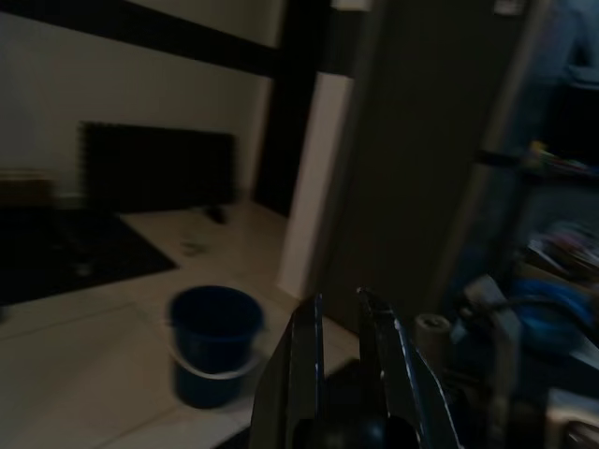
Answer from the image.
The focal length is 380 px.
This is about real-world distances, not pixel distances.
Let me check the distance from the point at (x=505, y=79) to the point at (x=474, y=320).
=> In the real scene, the point at (x=505, y=79) and the point at (x=474, y=320) are separated by 105.5 cm, point to point.
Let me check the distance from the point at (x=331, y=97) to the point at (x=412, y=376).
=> In the real scene, the point at (x=331, y=97) and the point at (x=412, y=376) are separated by 137.9 cm, point to point.
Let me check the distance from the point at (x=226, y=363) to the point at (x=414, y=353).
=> In the real scene, the point at (x=226, y=363) and the point at (x=414, y=353) are separated by 104.9 cm, point to point.
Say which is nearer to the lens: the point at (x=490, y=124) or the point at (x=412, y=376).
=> Checking the point at (x=490, y=124) against the point at (x=412, y=376), the one with less depth is the point at (x=412, y=376).
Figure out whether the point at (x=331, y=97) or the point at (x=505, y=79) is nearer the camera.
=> Weighing the point at (x=505, y=79) against the point at (x=331, y=97) for camera distance, the nearer is the point at (x=505, y=79).
